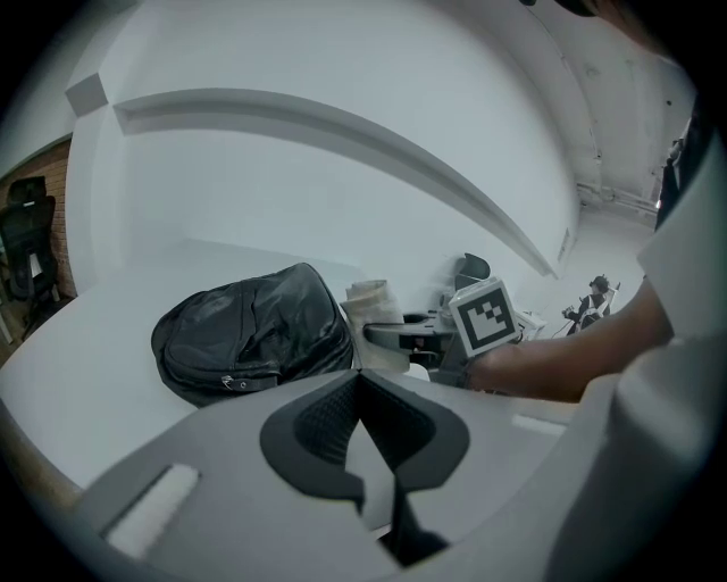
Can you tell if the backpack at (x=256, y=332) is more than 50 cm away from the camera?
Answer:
No.
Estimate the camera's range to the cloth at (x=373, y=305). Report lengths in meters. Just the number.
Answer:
0.236
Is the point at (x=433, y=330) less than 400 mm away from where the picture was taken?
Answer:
Yes.
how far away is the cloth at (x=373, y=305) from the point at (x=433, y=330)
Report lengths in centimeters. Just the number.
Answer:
8.6
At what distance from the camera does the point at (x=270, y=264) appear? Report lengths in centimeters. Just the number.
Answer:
67.5
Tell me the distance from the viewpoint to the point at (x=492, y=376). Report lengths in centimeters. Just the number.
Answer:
16.3
